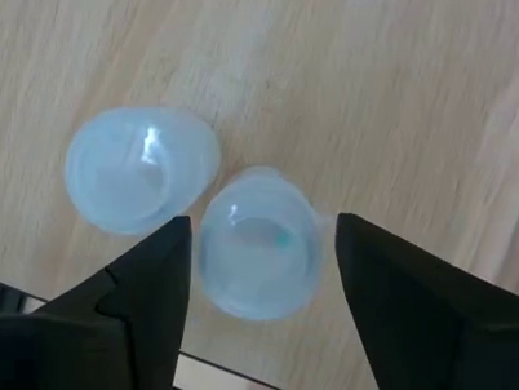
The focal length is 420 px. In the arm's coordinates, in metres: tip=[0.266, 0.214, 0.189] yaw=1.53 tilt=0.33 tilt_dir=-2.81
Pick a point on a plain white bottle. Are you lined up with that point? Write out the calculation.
Plain white bottle: at (260, 261)
Spot straight below the gripper: (263, 235)
Error right in the picture ≈ 0.000 m
Error up in the picture ≈ -0.004 m
Picture right, in the arm's axes = (cos(yaw), sin(yaw)) = (cos(1.53), sin(1.53)) = (0.041, 0.999)
Picture up, in the arm's axes = (-sin(yaw), cos(yaw)) = (-0.999, 0.041)
Move = error right · picture right + error up · picture up = 0.000 · (0.041, 0.999) + (-0.004) · (-0.999, 0.041) = (0.004, 0.000) m
New position = tip + move = (0.266, 0.214) + (0.004, 0.000) = (0.270, 0.214) m
Distance to move = √(0.004² + 0.000²) = 0.004 m
Lined up (within 0.02 m)? 0.004 < 0.02, so yes
